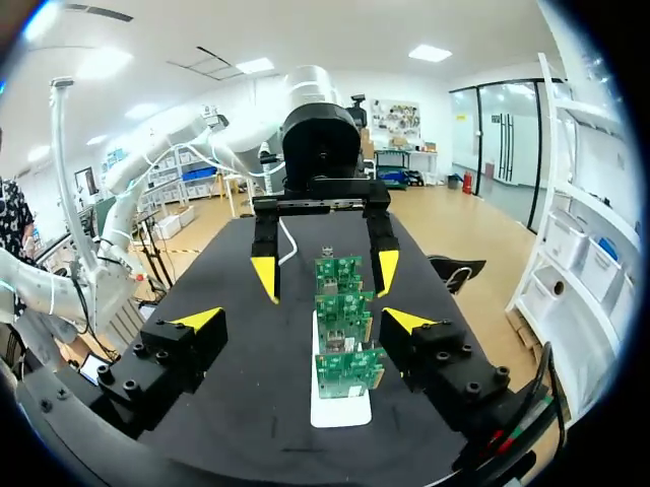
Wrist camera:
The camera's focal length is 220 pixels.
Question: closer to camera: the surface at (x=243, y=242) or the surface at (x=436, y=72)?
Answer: The surface at (x=243, y=242)

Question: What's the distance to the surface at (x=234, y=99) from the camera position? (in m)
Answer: Around 3.17 m

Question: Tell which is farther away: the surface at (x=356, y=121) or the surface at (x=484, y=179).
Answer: The surface at (x=484, y=179)

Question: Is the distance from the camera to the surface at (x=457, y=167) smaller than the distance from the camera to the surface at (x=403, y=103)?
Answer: No

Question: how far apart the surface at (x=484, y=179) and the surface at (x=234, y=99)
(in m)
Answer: Around 4.93 m

